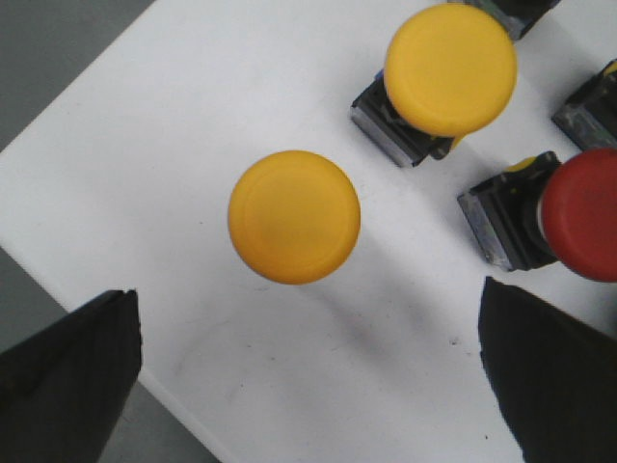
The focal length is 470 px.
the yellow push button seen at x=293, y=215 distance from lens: 13.5 centimeters
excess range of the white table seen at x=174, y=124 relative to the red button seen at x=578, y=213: 7.2 centimeters
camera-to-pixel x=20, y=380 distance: 6.2 centimeters
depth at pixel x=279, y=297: 20.5 centimeters
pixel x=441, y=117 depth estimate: 13.5 centimeters
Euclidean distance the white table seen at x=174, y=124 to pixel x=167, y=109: 0.7 centimeters
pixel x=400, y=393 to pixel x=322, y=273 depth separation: 6.9 centimeters
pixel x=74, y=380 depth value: 7.3 centimeters
